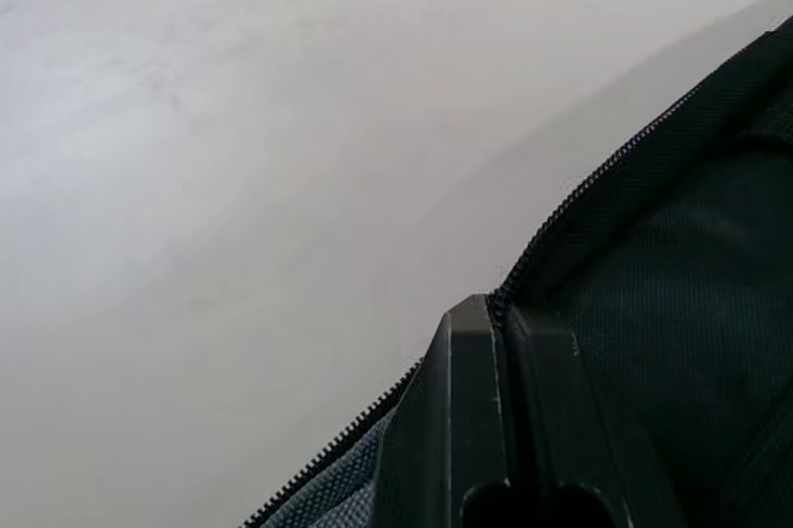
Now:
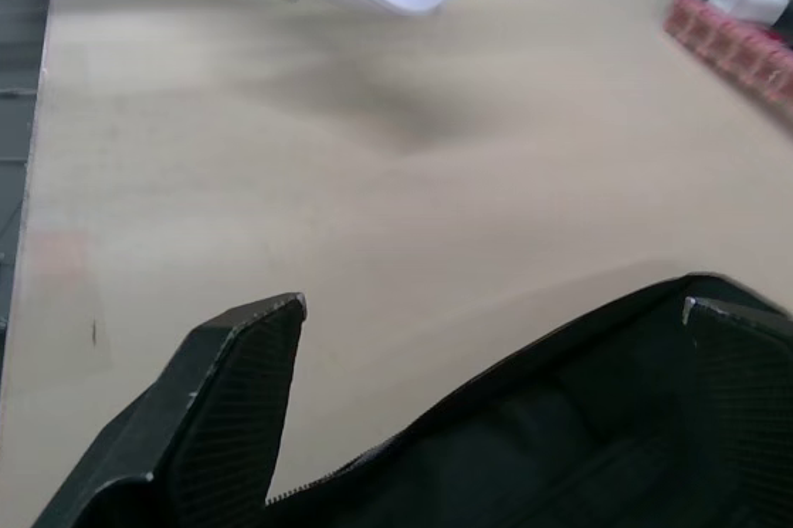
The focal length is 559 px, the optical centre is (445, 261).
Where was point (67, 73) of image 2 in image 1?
out of view
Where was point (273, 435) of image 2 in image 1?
on the gripper
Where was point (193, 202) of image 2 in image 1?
[25, 71]
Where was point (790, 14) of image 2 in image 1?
out of view
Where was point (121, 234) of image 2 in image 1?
out of view
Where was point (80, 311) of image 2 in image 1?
out of view
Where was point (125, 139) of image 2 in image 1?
out of view
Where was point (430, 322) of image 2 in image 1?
[446, 134]
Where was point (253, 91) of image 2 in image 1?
out of view
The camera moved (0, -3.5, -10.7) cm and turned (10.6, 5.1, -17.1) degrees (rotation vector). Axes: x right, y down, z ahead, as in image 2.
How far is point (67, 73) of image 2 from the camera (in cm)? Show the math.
In image 1: out of view, so can't triangulate
Estimated depth ≈ 31.5 cm
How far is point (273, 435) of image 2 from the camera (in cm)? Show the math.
In image 1: it moves with the camera, so can't triangulate
Estimated depth ≈ 8.4 cm
